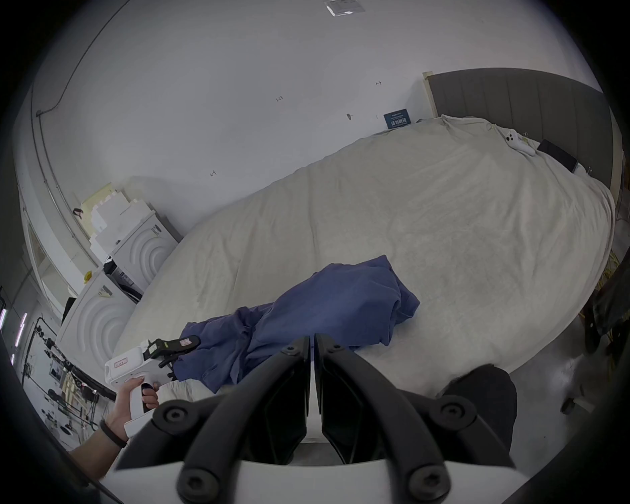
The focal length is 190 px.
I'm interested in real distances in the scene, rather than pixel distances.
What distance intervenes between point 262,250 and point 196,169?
109.5 cm

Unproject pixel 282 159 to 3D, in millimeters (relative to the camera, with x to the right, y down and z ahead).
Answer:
(-206, -602, 1131)

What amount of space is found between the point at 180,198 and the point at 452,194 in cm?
165.7

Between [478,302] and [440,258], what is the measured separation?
3.79 inches

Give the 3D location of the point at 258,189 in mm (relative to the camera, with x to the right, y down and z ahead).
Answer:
(-390, -438, 1246)

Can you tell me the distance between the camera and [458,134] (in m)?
0.529

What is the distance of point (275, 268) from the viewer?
1.388 ft

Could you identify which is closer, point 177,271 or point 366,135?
point 177,271

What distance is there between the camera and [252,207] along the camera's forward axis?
85.0 cm

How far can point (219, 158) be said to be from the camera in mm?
1085

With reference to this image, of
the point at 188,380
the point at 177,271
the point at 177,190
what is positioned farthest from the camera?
the point at 177,190

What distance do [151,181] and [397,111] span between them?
6.211 ft

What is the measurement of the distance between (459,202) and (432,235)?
0.405 feet

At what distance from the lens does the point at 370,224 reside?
0.396 meters

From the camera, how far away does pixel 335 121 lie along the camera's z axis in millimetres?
1001

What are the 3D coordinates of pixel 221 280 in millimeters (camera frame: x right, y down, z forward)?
(-263, 81, 491)

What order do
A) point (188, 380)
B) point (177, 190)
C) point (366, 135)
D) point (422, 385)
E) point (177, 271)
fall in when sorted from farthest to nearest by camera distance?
point (177, 190), point (366, 135), point (177, 271), point (188, 380), point (422, 385)

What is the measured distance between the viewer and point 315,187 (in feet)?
2.262

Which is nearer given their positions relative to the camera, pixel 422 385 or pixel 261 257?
pixel 422 385

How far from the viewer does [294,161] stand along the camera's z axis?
114.5 centimetres

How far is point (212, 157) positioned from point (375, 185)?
113.4 cm

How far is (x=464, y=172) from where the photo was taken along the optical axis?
0.372m

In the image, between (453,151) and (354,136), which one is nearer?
(453,151)
